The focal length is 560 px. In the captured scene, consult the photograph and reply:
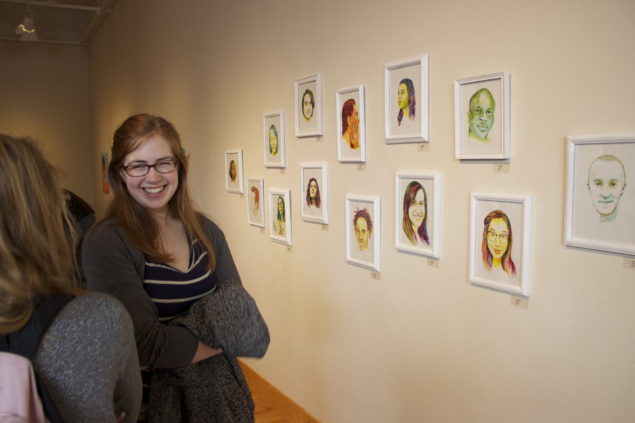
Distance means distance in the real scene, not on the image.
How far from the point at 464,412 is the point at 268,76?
2659mm

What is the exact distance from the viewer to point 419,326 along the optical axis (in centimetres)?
280

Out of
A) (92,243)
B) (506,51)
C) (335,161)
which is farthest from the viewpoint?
(335,161)

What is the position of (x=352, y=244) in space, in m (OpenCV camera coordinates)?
(0.20, 0.19, 3.28)

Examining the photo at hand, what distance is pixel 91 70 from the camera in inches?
428

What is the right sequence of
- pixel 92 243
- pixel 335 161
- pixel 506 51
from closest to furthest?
pixel 92 243 → pixel 506 51 → pixel 335 161

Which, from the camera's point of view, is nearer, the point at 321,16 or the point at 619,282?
the point at 619,282

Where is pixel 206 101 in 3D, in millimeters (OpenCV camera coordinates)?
(-1054, -1044, 5342)

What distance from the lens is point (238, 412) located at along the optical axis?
1.90 meters

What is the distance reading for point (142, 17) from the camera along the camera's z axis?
7.09 meters

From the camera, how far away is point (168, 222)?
2.01 m

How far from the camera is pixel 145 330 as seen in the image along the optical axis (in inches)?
66.5

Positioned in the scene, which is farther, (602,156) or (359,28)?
(359,28)

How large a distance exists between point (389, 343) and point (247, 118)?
2304 millimetres

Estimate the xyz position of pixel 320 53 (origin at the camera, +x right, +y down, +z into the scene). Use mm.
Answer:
(18, -964, 3434)

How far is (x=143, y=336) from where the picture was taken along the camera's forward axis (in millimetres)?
1683

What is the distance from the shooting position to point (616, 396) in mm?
1914

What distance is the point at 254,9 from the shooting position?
422 cm

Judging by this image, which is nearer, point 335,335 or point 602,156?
point 602,156

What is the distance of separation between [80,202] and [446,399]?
390cm

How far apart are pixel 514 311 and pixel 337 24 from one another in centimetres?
191

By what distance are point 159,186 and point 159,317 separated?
0.44 m

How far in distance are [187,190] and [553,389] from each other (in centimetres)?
158
